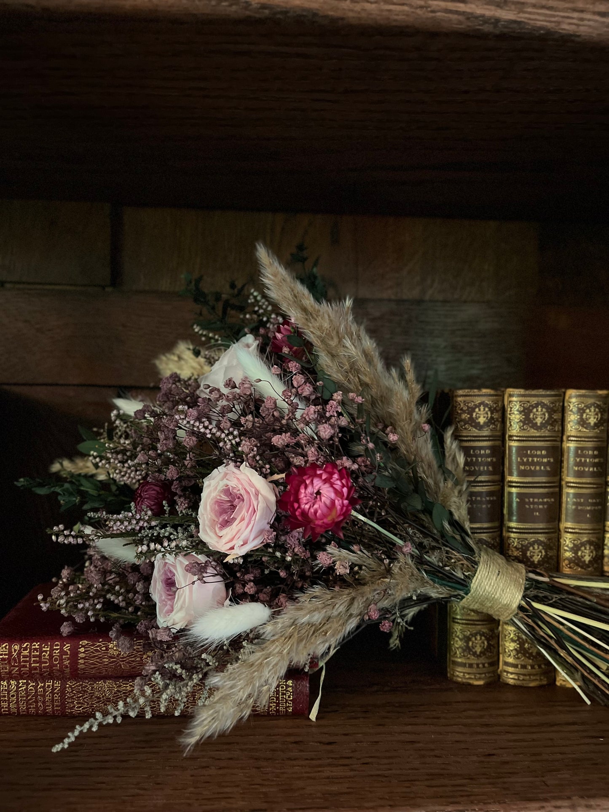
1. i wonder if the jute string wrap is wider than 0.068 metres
no
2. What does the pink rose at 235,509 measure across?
about 0.050 metres
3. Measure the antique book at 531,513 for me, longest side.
about 0.180 metres
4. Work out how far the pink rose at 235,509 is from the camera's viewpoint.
about 0.473 metres
